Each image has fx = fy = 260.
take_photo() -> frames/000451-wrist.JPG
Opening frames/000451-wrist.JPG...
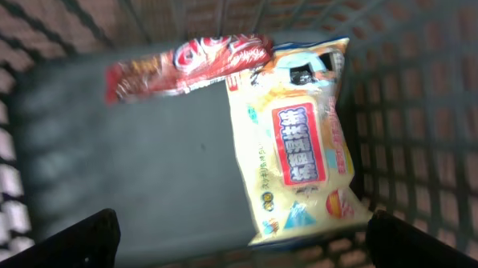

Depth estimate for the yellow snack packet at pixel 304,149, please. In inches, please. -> 10.3 inches
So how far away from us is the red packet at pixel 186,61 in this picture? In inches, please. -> 10.7 inches
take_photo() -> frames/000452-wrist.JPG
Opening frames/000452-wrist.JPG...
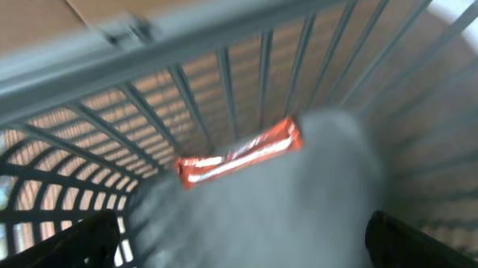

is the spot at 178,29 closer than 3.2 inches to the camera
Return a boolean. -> False
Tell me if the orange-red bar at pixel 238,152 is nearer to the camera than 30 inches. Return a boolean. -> True
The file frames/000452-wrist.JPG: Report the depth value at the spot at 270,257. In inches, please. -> 13.4 inches
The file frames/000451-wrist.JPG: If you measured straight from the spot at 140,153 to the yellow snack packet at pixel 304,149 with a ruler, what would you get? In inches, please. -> 6.8 inches
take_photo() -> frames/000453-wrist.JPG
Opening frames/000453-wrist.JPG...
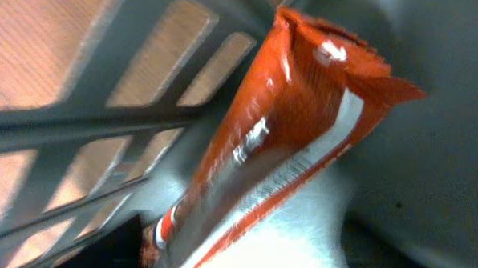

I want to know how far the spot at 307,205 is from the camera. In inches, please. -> 3.9 inches
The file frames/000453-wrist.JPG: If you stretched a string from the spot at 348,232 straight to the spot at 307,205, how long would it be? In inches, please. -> 0.7 inches
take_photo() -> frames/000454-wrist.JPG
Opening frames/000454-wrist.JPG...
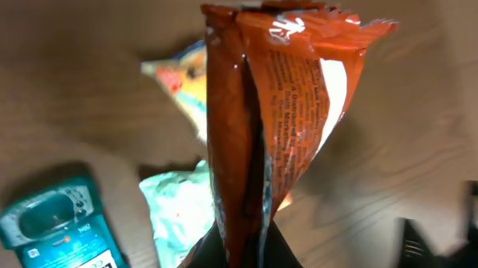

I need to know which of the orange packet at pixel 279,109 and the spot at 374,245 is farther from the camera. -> The spot at 374,245
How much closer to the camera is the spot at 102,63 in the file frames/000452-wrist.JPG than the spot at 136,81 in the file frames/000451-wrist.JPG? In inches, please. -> 4.1 inches
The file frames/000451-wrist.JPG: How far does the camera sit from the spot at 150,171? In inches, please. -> 11.0 inches
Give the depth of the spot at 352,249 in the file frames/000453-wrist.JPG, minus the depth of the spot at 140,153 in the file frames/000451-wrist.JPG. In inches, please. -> -7.6 inches
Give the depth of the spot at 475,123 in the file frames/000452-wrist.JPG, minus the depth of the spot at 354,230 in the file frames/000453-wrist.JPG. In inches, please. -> 5.4 inches
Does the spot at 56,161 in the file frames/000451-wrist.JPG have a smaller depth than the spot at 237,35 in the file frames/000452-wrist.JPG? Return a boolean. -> False
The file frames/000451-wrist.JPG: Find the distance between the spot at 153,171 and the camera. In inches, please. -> 11.0 inches
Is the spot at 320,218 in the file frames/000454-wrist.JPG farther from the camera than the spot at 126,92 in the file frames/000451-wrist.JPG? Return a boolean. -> True
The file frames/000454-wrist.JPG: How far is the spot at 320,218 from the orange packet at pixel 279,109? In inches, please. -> 14.6 inches
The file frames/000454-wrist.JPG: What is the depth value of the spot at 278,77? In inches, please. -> 3.0 inches
